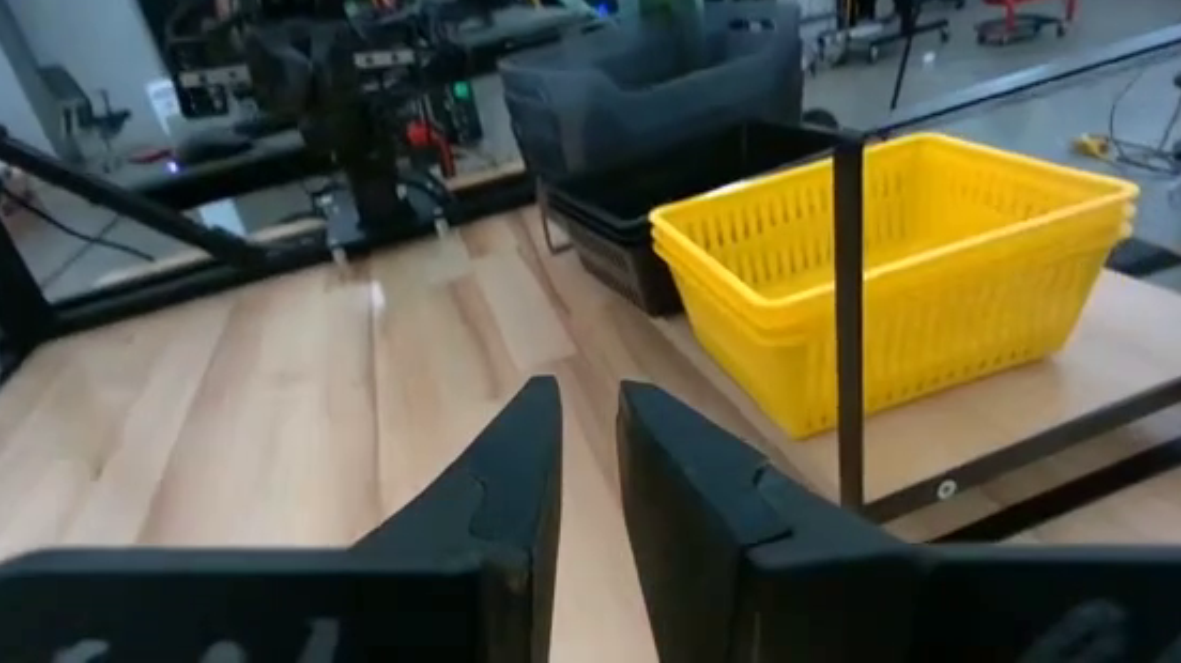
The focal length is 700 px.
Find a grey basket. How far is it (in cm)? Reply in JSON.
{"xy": [608, 99], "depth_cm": 44.9}
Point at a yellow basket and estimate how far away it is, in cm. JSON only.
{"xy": [951, 184], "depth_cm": 35.1}
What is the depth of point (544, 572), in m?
0.072
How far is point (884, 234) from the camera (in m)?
0.378
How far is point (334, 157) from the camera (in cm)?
68.4
